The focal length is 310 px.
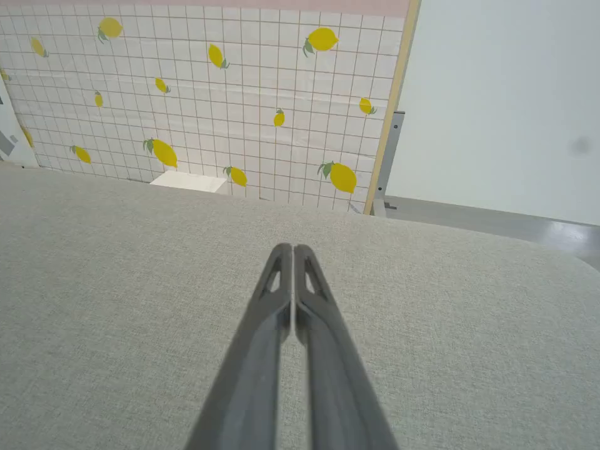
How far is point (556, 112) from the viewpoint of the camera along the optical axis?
904 mm

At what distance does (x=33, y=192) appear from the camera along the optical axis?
43.4cm

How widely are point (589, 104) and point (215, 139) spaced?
107.2 centimetres

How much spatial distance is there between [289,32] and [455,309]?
29.01 inches

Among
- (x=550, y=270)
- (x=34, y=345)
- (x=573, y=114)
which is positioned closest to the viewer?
(x=34, y=345)

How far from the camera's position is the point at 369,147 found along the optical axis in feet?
2.846

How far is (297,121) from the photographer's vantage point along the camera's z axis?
0.866m

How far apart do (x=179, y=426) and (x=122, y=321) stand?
104mm

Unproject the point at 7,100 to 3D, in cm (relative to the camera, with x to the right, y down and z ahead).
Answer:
(-102.1, -43.6, 98.6)

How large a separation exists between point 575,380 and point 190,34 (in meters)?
0.974

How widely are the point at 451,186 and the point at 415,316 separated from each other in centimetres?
90.7

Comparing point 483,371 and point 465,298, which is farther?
point 465,298

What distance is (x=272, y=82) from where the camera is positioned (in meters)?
0.823

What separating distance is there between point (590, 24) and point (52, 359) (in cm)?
125.1

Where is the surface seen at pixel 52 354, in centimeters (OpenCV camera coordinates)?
(-19.2, 10.1, 22.5)

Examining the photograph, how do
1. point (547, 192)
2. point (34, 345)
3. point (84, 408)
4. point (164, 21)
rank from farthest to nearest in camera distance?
1. point (547, 192)
2. point (164, 21)
3. point (34, 345)
4. point (84, 408)

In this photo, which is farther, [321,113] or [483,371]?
[321,113]

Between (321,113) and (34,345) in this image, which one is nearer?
(34,345)

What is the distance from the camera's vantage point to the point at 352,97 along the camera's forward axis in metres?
0.807

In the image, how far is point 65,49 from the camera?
860 mm

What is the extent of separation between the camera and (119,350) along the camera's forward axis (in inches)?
9.19

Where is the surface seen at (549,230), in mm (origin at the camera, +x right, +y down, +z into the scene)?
(838, 18, 1072)

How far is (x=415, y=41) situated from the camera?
87.0cm
